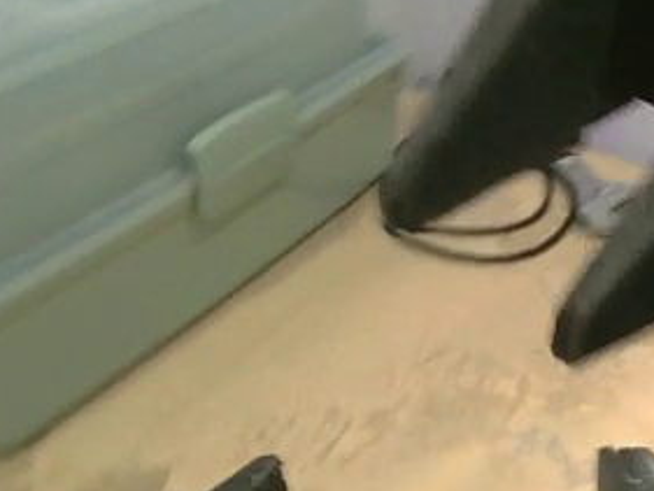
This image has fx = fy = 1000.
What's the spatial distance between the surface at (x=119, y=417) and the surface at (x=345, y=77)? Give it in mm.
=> 284 mm
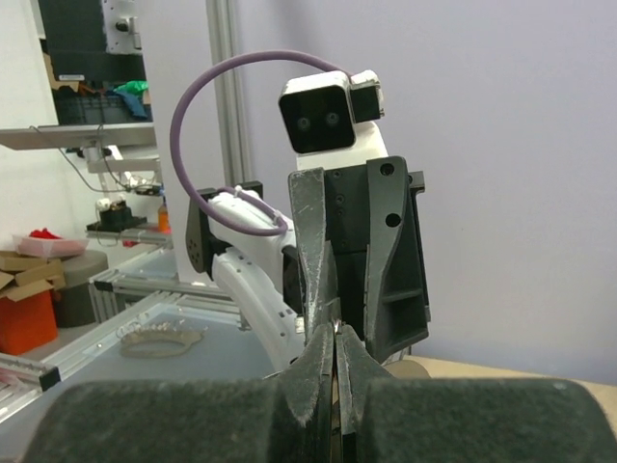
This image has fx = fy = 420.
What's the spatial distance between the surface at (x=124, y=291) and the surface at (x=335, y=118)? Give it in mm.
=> 1100 mm
